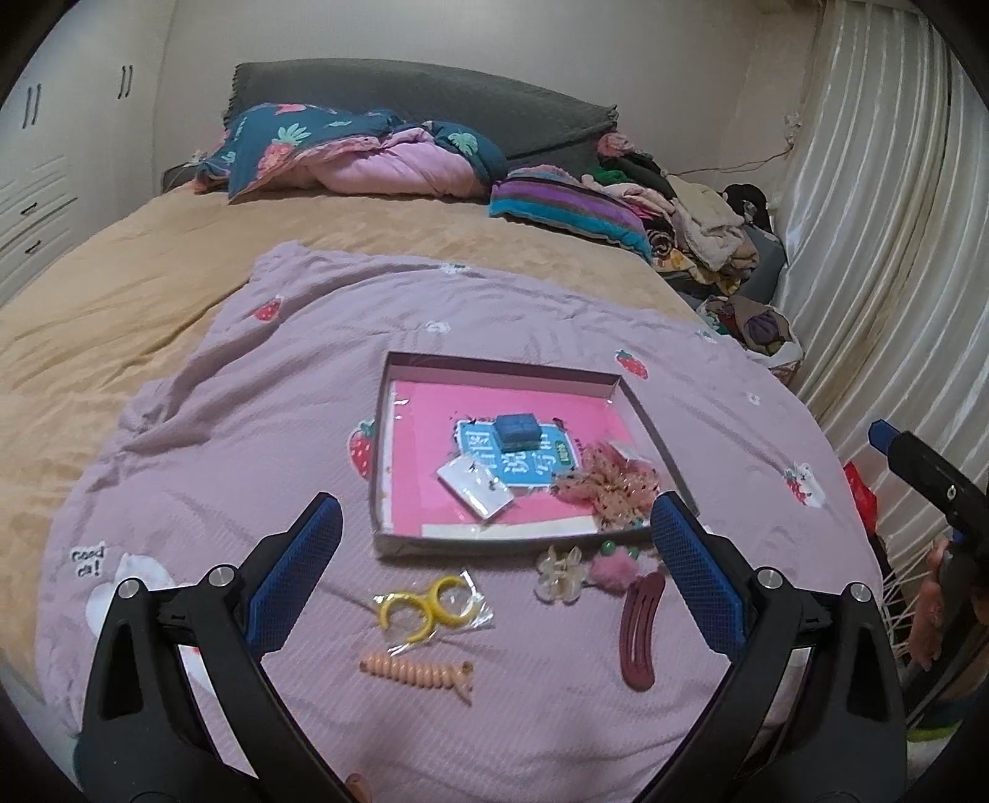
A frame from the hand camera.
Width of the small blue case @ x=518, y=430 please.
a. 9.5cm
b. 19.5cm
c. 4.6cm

c.

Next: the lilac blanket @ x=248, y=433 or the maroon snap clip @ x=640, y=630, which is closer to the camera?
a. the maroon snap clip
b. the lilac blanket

a.

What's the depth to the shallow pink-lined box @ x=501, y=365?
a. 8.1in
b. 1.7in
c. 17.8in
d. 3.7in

c.

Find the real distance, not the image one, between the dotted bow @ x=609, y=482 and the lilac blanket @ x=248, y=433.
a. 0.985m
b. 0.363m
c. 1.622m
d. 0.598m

b.

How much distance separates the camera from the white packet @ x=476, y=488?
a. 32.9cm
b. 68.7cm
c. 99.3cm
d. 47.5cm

a.

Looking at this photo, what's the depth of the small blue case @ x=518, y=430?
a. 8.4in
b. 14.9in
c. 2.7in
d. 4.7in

b.

